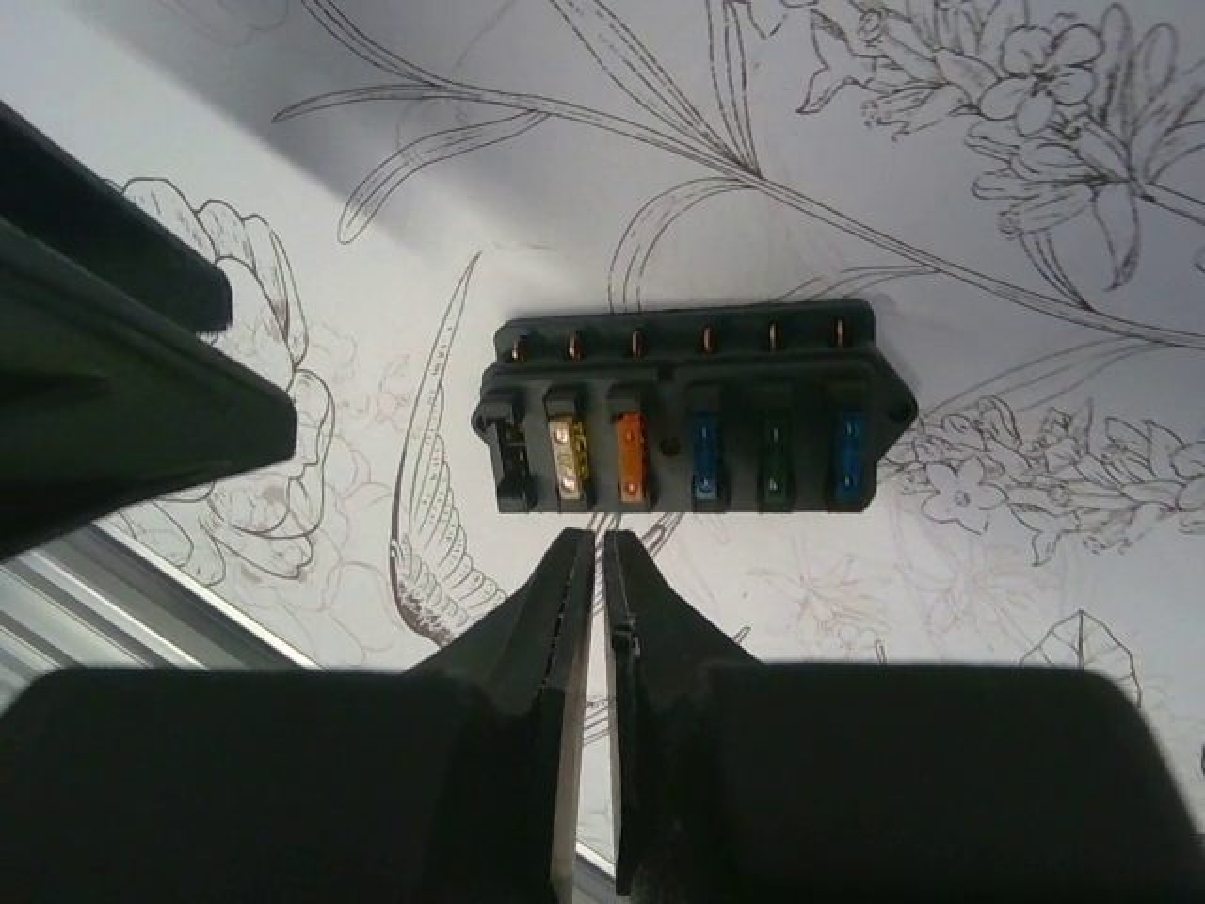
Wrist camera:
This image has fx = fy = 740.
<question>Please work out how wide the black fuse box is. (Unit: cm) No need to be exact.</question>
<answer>5 centimetres</answer>
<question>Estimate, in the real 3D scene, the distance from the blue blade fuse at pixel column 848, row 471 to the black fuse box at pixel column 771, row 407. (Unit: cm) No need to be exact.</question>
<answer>2 centimetres</answer>
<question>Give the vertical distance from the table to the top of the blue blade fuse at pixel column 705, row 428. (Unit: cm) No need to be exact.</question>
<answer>4 centimetres</answer>
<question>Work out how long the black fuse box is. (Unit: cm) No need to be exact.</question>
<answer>10 centimetres</answer>
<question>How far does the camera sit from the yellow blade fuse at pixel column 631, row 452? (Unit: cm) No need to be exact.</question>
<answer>17 centimetres</answer>
